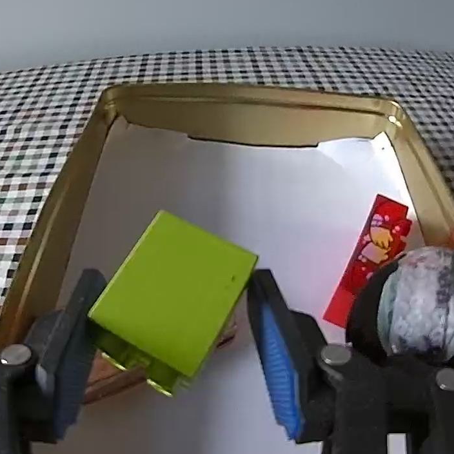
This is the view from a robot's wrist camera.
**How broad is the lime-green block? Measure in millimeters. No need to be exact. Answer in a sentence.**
The physical width of the lime-green block comes out to 30 millimetres.

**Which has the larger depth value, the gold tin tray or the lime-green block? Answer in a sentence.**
Of the pair the gold tin tray and the lime-green block, the one farther out is the gold tin tray.

